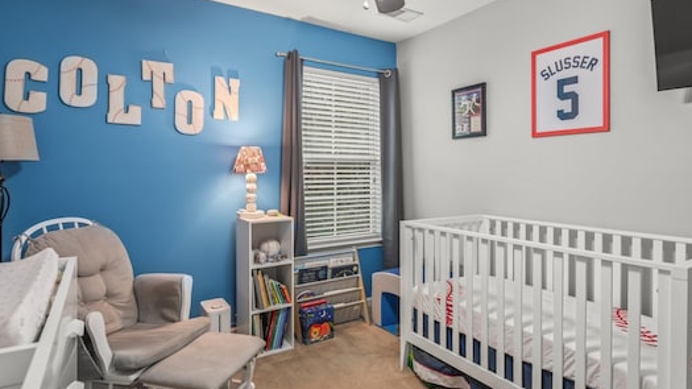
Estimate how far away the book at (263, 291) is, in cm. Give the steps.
Opposite edges: (259, 270), (264, 308)
Actual size: about 26.7 cm
Apparent size = sqrt((264 - 259)^2 + (308 - 270)^2) = 38 px
Focal length: about 400 px
Distance from the camera = focal length * actual size / apparent size = 400 * 26.7 / 38 = 281.1 cm
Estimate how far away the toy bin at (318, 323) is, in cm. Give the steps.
Opposite edges: (316, 303), (316, 342)
Actual size: about 28.7 cm
Apparent size = 342 - 303 = 39 px
Distance from the camera = focal length * actual size / apparent size = 400 * 28.7 / 39 = 294.4 cm
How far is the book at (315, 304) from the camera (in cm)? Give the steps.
Opposite edges: (298, 306), (327, 300)
Actual size: about 21.5 cm
Apparent size = sqrt((327 - 298)^2 + (306 - 300)^2) = 30 px
Distance from the camera = focal length * actual size / apparent size = 400 * 21.5 / 30 = 286.7 cm
